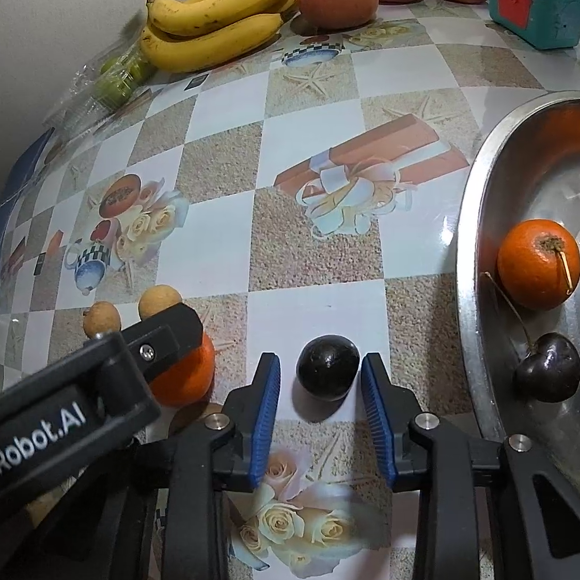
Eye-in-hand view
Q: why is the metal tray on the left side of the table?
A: The metal tray is actually on the right side of the view, not the left.
Q: Tell me the distance from the viewpoint to the dark cherry at (327, 367). I need it in inches. Roughly is fine. Say it as you would aloud.
A: four inches
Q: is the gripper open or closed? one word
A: Open
Q: gripper aperture needed for the dark cherry at (327, 367) in inches? Roughly is fine. Say it as you would aloud.
A: one inch
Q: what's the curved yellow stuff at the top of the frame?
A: It's a bunch of bananas.
